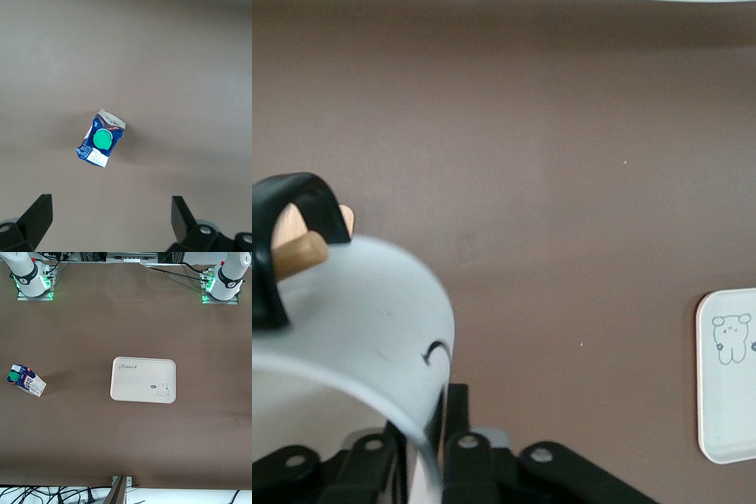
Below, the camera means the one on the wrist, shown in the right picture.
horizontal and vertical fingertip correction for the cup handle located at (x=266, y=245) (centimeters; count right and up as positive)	[-4, 7]
